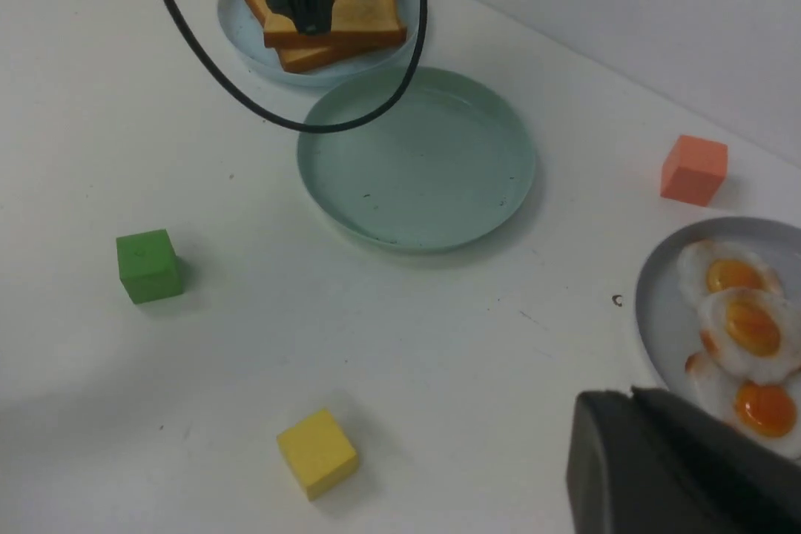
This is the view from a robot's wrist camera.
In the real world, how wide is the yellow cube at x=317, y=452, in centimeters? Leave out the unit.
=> 3.8
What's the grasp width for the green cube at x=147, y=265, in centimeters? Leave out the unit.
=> 4.0
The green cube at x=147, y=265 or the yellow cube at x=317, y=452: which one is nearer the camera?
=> yellow cube
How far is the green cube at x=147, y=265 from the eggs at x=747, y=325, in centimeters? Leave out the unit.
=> 40.0
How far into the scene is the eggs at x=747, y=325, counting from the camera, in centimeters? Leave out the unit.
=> 44.6
